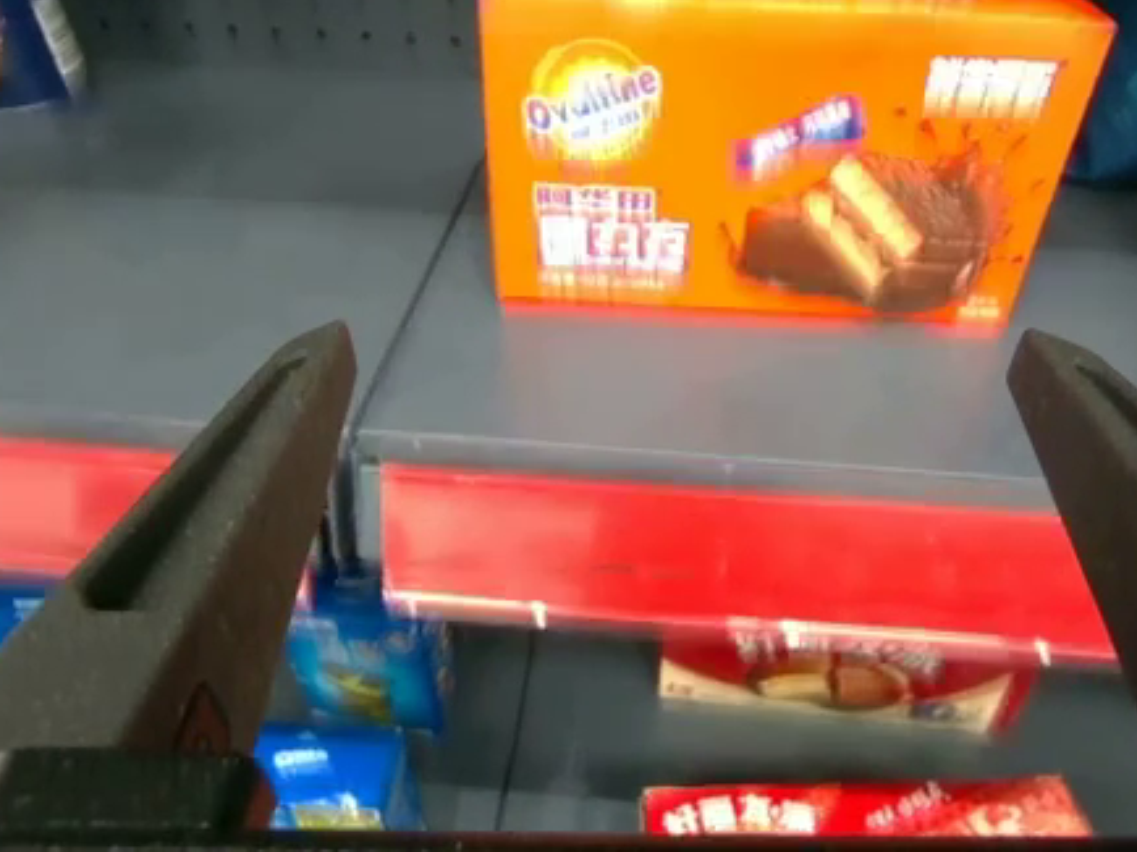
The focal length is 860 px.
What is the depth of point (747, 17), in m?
0.243
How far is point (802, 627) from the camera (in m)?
0.253
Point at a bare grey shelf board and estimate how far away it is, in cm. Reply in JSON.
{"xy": [831, 407], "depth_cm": 26.9}
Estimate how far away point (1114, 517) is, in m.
0.099
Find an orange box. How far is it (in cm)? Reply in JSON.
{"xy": [779, 140], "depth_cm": 26.8}
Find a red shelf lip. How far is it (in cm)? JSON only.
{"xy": [512, 546], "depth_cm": 24.7}
